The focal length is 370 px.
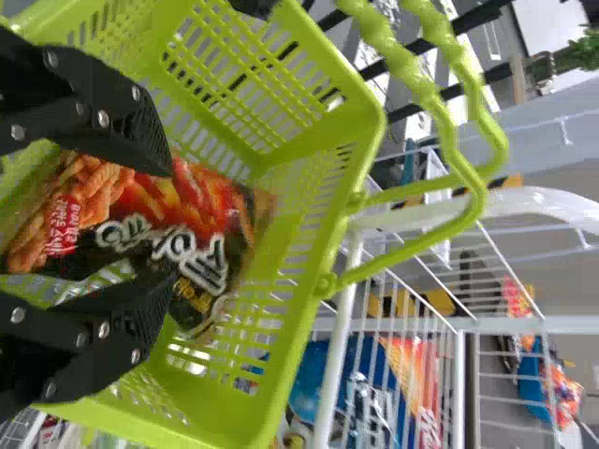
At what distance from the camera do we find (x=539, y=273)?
4.908ft

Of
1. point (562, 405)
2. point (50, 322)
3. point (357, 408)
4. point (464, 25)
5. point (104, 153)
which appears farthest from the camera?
point (464, 25)

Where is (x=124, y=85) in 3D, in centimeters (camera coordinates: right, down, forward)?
(-6.6, -5.1, 13.5)

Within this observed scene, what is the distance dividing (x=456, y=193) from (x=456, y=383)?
176.4 cm

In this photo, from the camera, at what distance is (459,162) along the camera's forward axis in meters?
0.207

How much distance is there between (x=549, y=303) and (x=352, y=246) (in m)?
1.465

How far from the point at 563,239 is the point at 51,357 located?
5.683 feet

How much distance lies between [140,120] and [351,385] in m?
0.357

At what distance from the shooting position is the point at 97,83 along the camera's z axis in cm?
12.2

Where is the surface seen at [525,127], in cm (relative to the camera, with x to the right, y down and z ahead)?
(117.2, -50.2, 193.2)

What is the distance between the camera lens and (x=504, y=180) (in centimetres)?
188.2

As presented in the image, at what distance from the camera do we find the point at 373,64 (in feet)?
6.262

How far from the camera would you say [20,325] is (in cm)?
9.3

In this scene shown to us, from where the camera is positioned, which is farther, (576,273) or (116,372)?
(576,273)

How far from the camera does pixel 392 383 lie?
1.335ft

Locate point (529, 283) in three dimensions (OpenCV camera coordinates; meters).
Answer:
(0.935, 0.256, 1.517)

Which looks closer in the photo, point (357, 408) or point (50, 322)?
point (50, 322)

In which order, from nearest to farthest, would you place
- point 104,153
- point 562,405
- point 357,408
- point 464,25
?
point 104,153, point 357,408, point 562,405, point 464,25

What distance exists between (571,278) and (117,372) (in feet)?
5.581

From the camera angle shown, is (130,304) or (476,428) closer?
(130,304)

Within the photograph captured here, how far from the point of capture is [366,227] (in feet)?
1.161

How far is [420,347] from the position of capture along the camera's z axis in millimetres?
443

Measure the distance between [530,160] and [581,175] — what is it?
259mm
